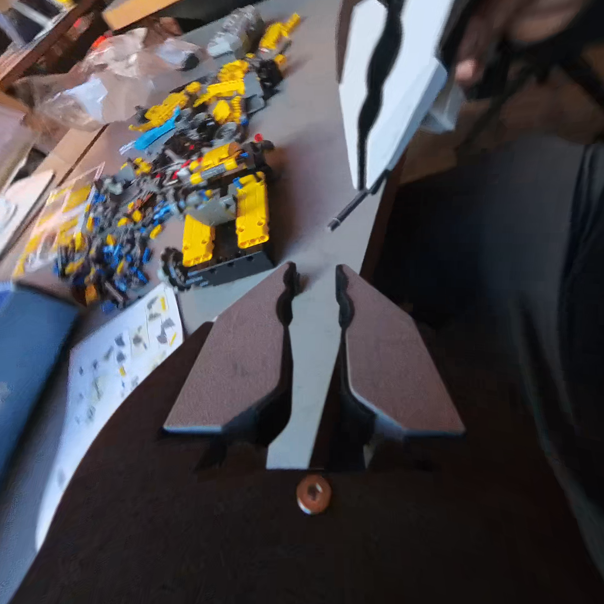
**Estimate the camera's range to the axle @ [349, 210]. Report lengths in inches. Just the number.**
6

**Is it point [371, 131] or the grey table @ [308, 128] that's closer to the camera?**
point [371, 131]

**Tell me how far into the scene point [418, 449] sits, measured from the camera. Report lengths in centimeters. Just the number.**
6

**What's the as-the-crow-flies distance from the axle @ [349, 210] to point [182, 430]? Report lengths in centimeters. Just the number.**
14

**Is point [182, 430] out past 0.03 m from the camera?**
Yes.

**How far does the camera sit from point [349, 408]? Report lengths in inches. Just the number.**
3

